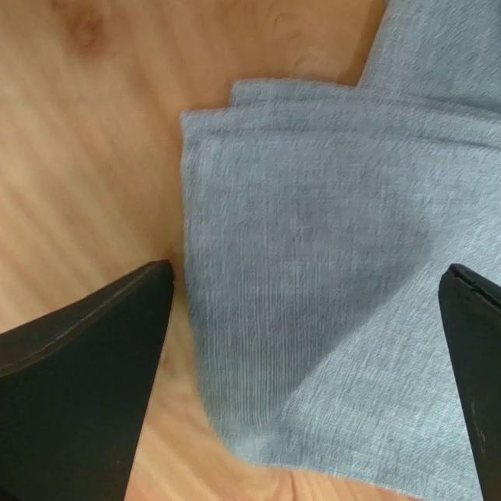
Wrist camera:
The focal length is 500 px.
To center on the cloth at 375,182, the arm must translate right.
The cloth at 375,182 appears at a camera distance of 16.5 centimetres.
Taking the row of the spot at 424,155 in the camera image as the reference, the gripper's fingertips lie below it.
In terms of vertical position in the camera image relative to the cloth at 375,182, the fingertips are further down.
